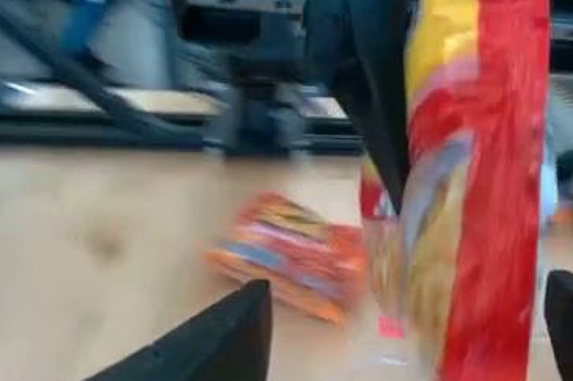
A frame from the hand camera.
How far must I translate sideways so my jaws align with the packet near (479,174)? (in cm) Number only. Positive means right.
1.6
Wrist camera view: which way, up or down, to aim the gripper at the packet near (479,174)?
up
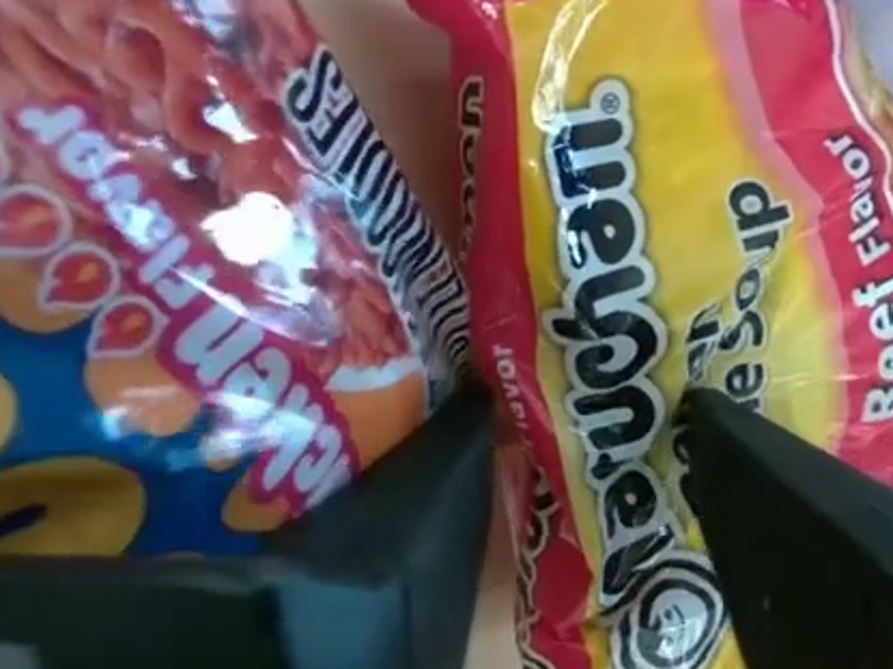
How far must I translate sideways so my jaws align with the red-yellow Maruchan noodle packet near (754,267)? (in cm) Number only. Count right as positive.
2.9
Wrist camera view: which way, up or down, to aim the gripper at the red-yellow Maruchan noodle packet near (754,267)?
up
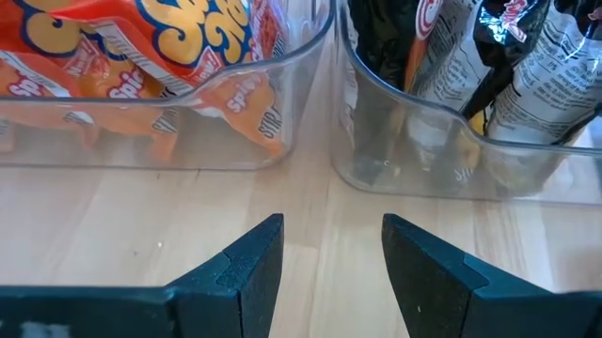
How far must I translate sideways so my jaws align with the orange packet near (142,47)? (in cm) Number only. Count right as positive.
-7.6
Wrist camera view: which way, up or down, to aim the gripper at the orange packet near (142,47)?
up
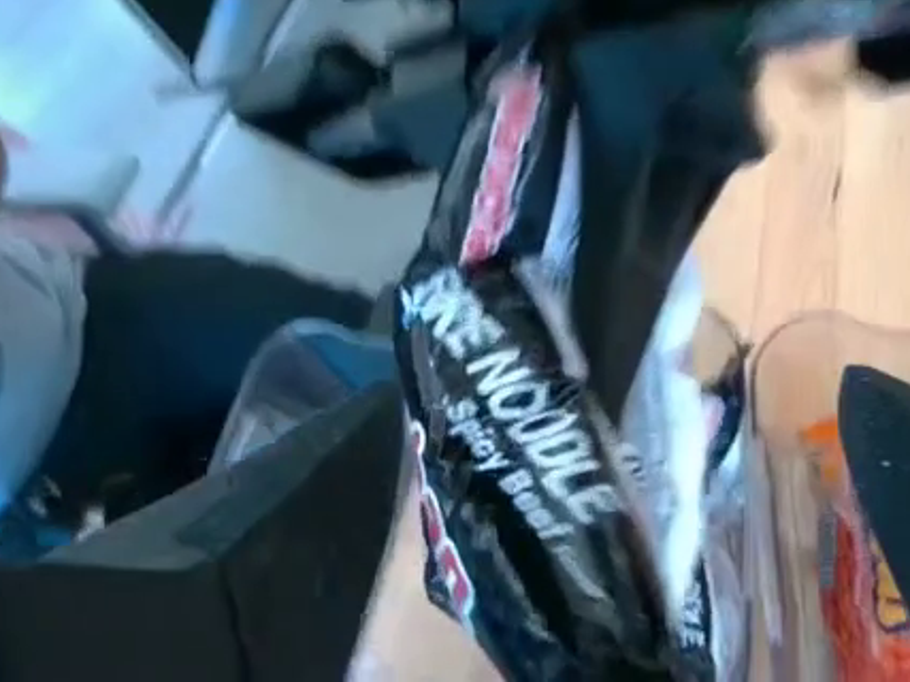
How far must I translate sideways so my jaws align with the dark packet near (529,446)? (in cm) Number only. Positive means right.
-1.3
